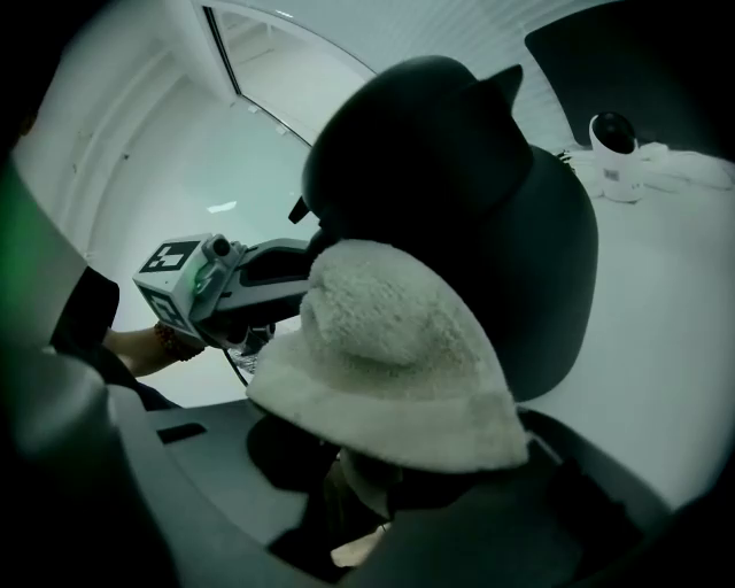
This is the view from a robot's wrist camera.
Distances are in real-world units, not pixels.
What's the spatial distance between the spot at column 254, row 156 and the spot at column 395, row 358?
~158.8cm.
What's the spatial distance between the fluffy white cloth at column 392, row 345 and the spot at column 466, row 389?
~3.7cm.
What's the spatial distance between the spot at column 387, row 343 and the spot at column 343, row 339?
~1.9cm.
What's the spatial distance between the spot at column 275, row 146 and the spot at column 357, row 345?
~157.1cm.
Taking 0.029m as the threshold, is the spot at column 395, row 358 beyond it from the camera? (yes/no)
Yes.
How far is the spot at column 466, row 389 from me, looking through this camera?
~6.1cm.
